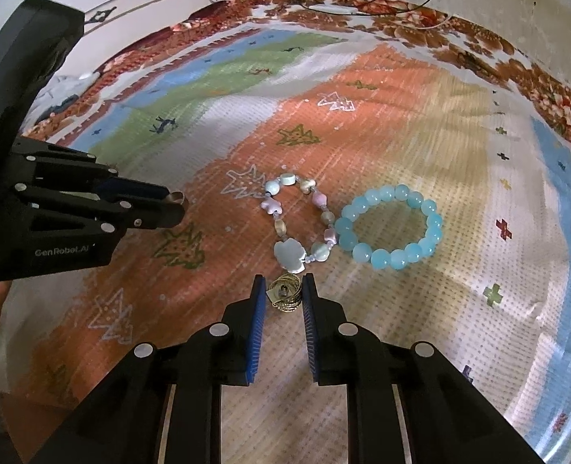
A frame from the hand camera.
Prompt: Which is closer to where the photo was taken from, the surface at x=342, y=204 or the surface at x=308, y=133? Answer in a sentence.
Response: When the surface at x=342, y=204 and the surface at x=308, y=133 are compared by distance to the camera, the closer is the surface at x=342, y=204.

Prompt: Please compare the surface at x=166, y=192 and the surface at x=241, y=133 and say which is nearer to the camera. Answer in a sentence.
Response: Looking at the surface at x=166, y=192 and the surface at x=241, y=133, the camera sits closer to the surface at x=166, y=192.

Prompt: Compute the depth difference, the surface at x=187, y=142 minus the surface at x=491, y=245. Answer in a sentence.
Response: The depth offset of the surface at x=187, y=142 relative to the surface at x=491, y=245 is 8.1 cm.

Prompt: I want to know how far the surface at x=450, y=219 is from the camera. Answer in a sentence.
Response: From the viewpoint of this photo, the surface at x=450, y=219 is 14.5 cm away.

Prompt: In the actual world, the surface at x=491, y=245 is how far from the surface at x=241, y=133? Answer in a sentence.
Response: As the crow flies, the surface at x=491, y=245 to the surface at x=241, y=133 is 22.6 cm.

